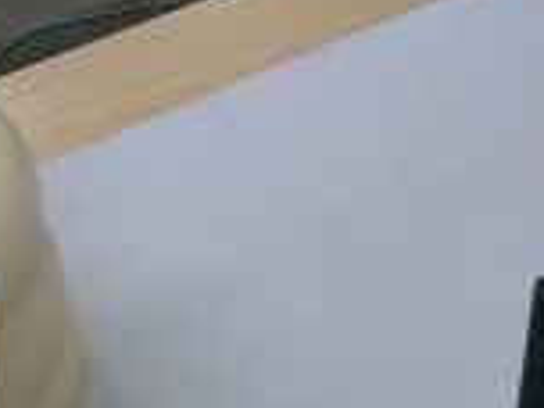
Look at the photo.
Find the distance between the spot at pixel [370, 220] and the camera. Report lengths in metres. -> about 0.329 metres
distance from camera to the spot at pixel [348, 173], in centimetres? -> about 34.7 centimetres
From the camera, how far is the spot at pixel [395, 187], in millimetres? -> about 342 millimetres
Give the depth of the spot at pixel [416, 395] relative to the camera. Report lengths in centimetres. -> about 27.1 centimetres
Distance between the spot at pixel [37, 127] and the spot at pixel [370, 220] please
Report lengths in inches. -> about 6.7 inches
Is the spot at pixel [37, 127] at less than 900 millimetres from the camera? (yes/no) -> yes
